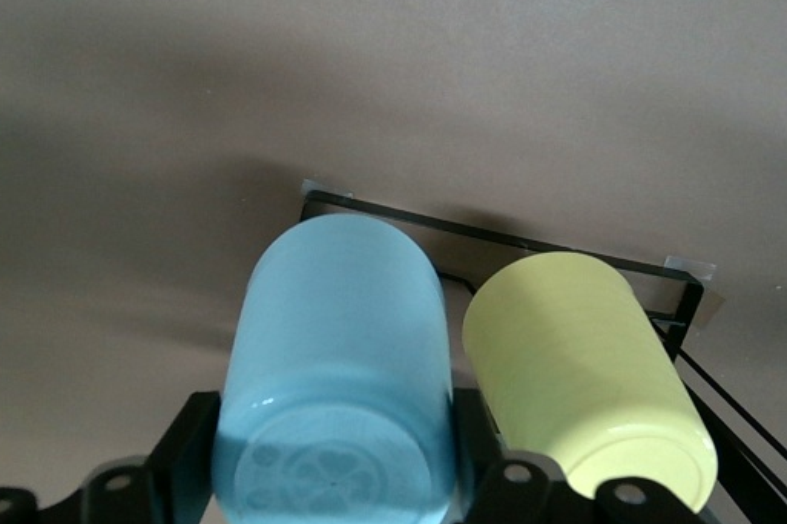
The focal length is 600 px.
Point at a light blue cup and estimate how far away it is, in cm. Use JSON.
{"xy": [333, 452], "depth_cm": 13.3}
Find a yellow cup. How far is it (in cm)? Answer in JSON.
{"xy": [582, 388], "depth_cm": 19.5}
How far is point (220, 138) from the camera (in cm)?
30.5
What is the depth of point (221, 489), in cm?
13.5
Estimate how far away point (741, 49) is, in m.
0.309
